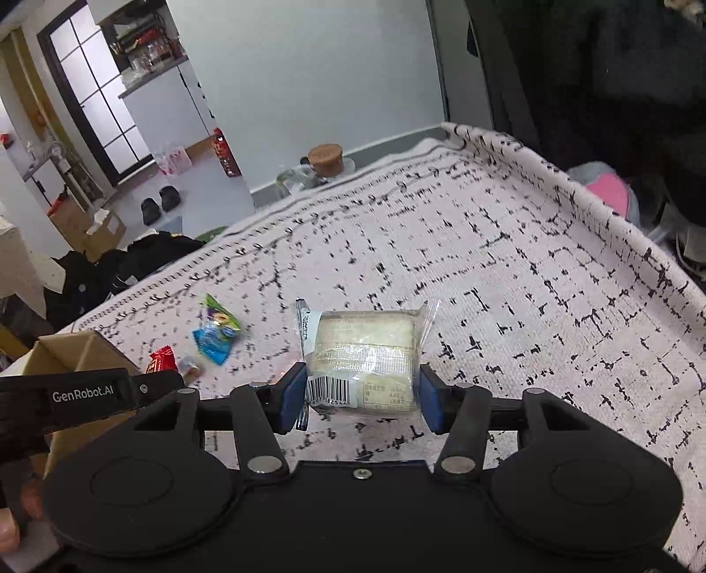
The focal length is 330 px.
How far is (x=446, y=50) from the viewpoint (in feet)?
3.349

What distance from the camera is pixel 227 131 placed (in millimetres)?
1128

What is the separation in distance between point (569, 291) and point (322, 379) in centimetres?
20.9

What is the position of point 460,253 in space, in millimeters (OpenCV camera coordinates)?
(88, -34, 286)

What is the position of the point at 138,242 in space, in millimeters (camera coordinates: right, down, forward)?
(-805, -176, 981)

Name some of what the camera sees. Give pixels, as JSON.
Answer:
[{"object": "clear-wrapped pale cake", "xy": [363, 352]}]

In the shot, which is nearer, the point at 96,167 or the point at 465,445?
the point at 465,445

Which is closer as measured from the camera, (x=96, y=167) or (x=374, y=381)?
(x=374, y=381)

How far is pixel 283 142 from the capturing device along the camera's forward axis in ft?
4.041

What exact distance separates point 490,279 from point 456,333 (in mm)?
58

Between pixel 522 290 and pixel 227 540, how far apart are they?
25.9 cm

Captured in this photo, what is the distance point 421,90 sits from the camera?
1.202 metres

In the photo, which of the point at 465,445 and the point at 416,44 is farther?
the point at 416,44

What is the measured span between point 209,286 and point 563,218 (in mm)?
394

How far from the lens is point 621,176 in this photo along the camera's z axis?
24.1cm

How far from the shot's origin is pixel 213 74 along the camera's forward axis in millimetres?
942

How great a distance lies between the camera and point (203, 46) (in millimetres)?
848

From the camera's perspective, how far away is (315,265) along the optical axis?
331mm
